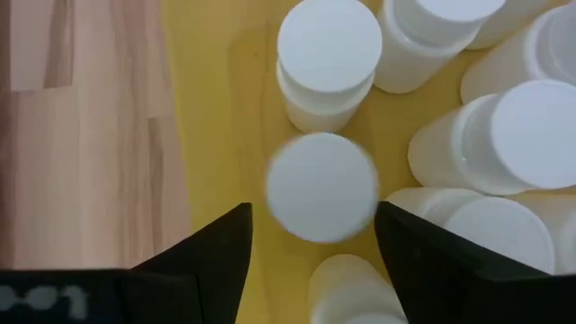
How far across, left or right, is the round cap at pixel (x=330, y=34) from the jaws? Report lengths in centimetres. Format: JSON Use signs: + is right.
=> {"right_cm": 0.3}
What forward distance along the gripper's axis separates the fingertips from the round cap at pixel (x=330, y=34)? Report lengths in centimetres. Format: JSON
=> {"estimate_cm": 0.6}
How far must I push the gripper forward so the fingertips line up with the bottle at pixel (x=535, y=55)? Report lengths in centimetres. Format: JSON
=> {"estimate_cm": 2.2}
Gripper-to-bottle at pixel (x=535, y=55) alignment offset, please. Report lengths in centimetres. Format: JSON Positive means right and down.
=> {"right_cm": 8.4, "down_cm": -5.7}
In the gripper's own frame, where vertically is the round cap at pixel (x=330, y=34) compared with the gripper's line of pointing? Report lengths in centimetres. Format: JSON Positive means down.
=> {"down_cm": -6.3}
